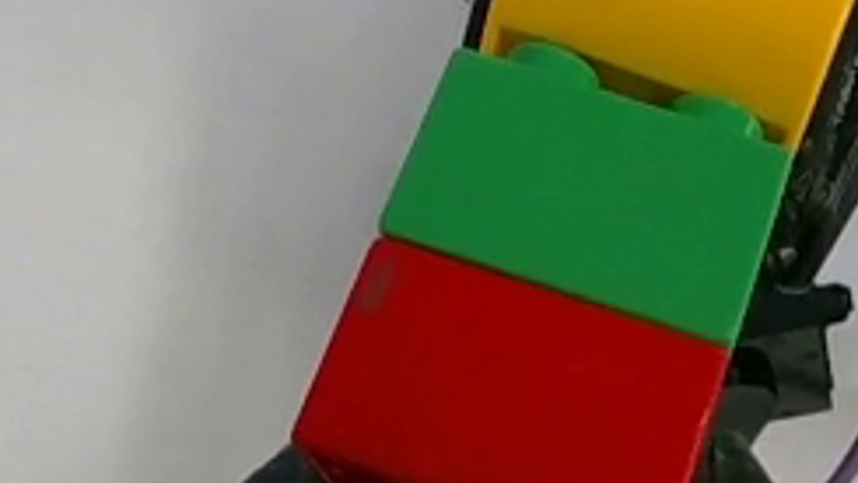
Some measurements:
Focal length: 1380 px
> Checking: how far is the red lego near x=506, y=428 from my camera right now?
10.7 cm.
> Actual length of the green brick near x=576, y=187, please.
3.0 cm.
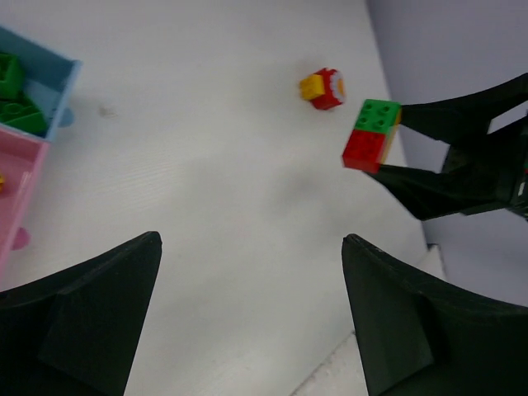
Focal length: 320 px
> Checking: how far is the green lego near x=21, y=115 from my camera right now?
26.7 cm.
